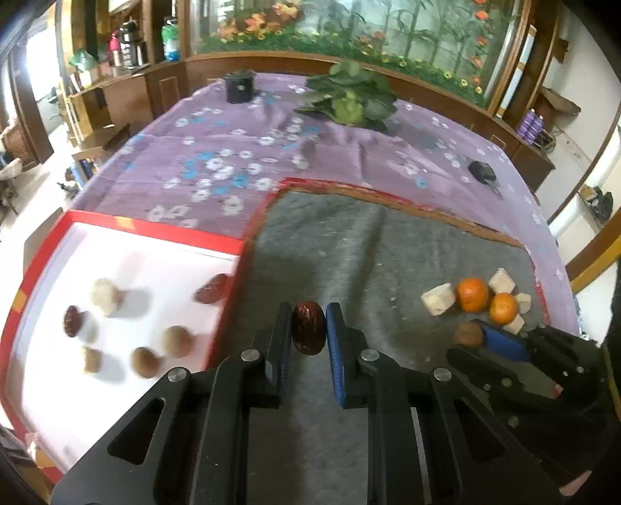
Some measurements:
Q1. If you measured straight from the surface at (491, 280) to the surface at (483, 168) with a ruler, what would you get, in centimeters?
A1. 25.7 cm

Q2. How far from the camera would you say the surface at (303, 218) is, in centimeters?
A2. 22.7 cm

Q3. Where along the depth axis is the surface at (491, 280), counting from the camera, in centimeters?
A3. 20.6 cm

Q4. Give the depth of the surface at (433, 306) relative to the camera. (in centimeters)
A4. 17.7 cm

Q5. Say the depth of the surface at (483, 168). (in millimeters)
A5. 333 mm

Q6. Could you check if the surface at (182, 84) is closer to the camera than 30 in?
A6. no

